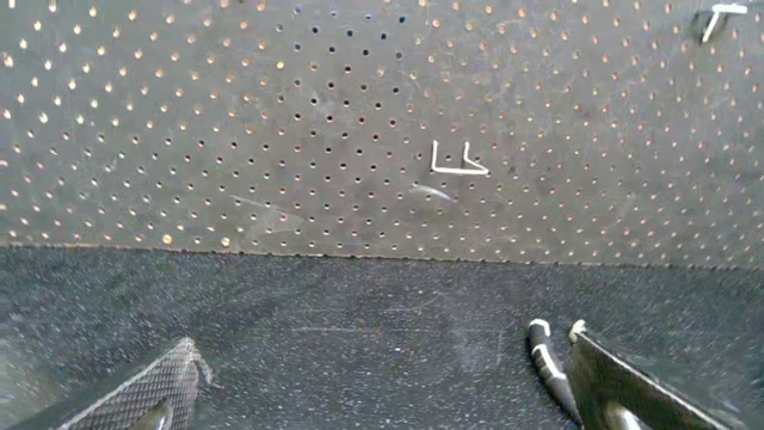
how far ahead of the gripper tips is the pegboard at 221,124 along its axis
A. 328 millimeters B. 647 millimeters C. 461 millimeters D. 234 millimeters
D
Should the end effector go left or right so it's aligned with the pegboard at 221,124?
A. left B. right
A
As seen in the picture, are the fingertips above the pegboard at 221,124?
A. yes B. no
B
